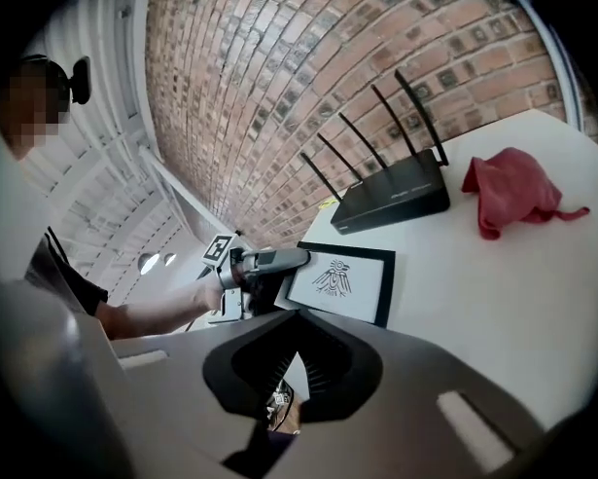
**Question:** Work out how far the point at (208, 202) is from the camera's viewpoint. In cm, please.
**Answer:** The camera is 153.5 cm from the point at (208, 202).

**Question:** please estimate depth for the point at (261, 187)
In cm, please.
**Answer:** Estimated at 85.7 cm.

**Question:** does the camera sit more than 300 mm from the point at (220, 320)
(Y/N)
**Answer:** N.

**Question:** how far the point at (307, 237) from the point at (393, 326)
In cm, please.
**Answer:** Best guess: 40.8 cm.

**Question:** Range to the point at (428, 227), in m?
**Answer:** About 0.186 m.

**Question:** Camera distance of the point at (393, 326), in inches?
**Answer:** It's roughly 5.5 in from the lens.

